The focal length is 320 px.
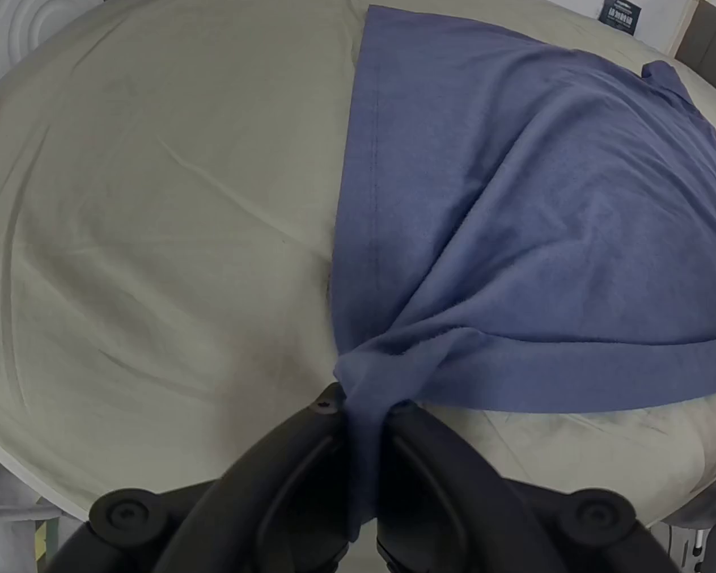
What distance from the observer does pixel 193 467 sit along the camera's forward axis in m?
0.112

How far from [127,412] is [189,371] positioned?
3.9cm

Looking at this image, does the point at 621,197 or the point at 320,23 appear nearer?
the point at 621,197

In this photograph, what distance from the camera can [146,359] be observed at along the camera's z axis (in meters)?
0.129

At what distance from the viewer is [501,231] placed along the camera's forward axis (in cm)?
16.5

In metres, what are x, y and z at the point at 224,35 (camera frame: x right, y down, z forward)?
(-0.165, -0.296, 0.285)

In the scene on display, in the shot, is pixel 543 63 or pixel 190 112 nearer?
pixel 190 112

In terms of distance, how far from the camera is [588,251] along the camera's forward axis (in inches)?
6.42

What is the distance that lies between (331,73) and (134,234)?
0.675ft

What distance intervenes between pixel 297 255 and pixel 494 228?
0.349 ft

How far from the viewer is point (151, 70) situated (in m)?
0.249

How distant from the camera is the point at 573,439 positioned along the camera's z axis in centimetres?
13.3

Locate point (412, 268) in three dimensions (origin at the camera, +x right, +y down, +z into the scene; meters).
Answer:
(0.026, -0.009, 0.153)

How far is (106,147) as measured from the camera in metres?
0.193

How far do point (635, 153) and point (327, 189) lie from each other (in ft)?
0.979

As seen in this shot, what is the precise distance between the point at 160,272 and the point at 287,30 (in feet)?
1.044

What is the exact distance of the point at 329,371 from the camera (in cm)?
13.4

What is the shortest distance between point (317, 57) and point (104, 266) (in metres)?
0.256

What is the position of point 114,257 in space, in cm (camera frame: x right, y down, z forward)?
(-13.9, -1.2, 15.0)

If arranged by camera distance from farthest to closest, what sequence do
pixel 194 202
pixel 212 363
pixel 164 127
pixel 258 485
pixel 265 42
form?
pixel 265 42, pixel 164 127, pixel 194 202, pixel 212 363, pixel 258 485

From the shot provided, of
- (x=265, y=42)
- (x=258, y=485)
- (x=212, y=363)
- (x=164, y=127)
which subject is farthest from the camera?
(x=265, y=42)

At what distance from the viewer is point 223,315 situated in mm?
141

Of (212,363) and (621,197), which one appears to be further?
(621,197)
